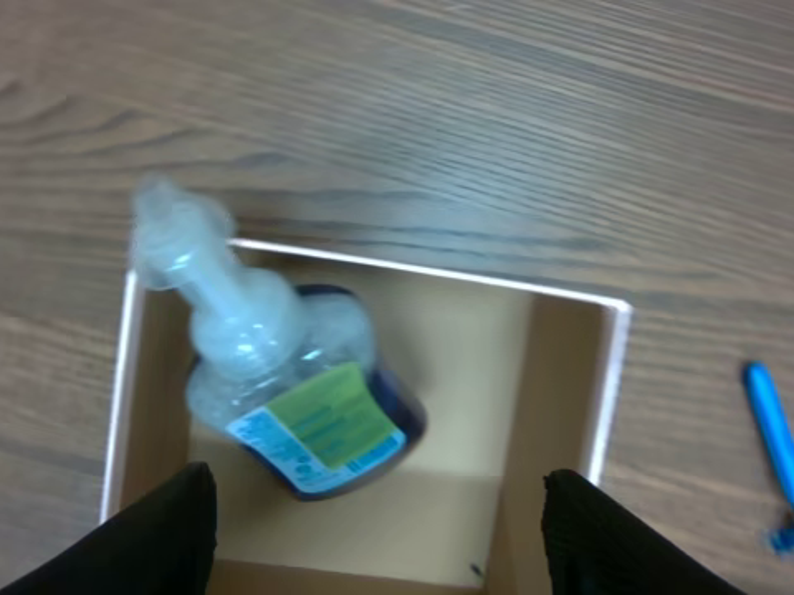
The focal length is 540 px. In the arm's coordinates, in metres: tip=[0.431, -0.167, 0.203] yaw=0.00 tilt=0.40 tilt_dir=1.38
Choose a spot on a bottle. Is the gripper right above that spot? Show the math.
Bottle: pixel (290, 387)
Going straight down, the gripper lands at: (360, 369)
Error right in the picture ≈ -0.027 m
Error up in the picture ≈ -0.007 m
Picture right, in the arm's axes = (cos(yaw), sin(yaw)) = (cos(0.00), sin(0.00)) = (1.000, 0.000)
Picture up, in the arm's axes = (-sin(yaw), cos(yaw)) = (0.000, 1.000)
Move = error right × picture right + error up × picture up = -0.027 × (1.000, 0.000) + (-0.007) × (0.000, 1.000) = (-0.027, -0.007) m
Goal = tip + move = (0.431, -0.167) + (-0.027, -0.007) = (0.404, -0.174) m
Distance to move = √((-0.027)² + (-0.007)²) = 0.028 m
Lined up (within 0.02 m)? 0.028 ≥ 0.02, so no
